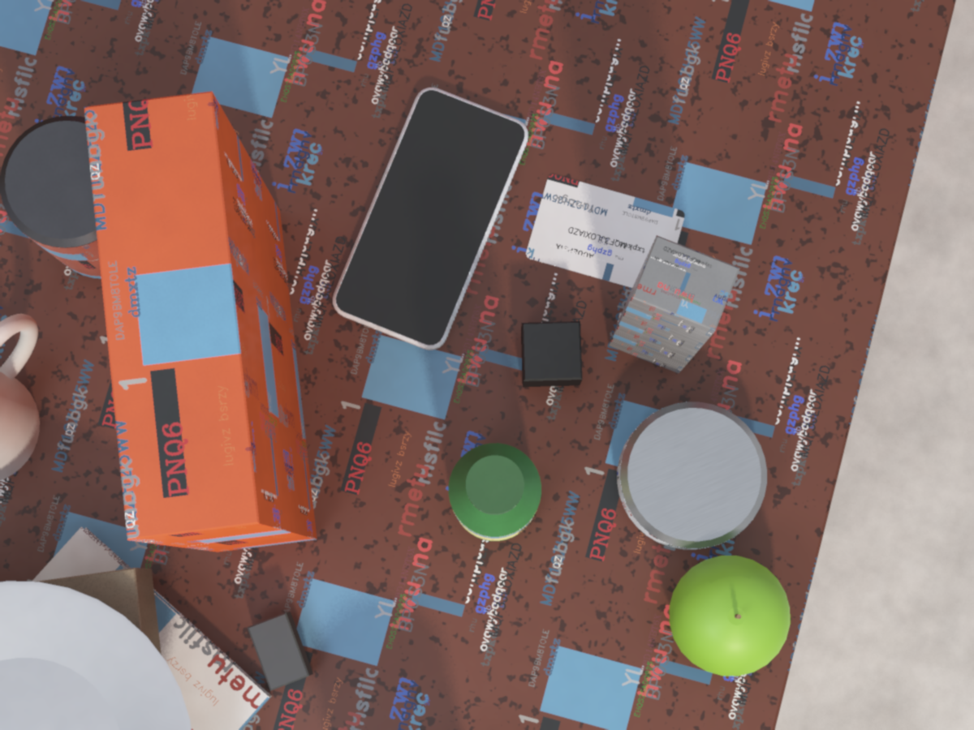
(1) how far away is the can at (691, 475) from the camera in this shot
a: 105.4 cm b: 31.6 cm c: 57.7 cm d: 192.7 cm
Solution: a
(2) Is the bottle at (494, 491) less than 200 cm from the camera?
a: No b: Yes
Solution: b
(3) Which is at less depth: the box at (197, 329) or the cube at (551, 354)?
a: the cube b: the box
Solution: b
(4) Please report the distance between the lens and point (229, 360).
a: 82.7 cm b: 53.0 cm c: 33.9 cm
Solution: a
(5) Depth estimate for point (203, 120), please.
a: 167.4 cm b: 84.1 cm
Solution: b
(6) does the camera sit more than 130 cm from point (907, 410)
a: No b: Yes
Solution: b
